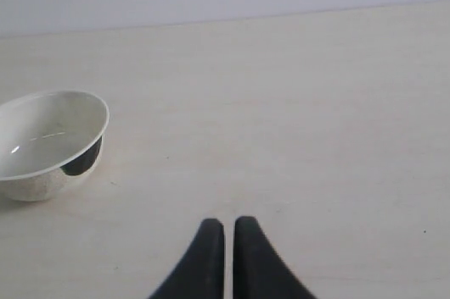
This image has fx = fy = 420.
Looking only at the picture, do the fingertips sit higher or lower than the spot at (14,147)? In the picture, the fingertips appear lower than the spot at (14,147).
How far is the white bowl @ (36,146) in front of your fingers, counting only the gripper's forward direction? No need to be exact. 28 cm or so.
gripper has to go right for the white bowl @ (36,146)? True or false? False
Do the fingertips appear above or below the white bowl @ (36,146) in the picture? In the picture, the fingertips are below the white bowl @ (36,146).
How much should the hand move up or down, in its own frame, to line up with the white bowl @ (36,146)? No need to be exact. It's 8 cm down in the gripper's frame.
